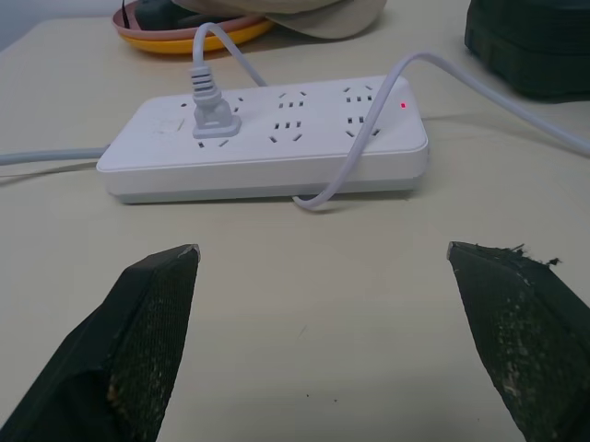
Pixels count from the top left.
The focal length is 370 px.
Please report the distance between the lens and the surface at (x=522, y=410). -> Approx. 71 millimeters
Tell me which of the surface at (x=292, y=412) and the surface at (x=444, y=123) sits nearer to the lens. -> The surface at (x=292, y=412)
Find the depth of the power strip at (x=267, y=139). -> Approx. 211 millimeters
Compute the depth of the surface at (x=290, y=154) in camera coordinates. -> Approx. 199 millimeters
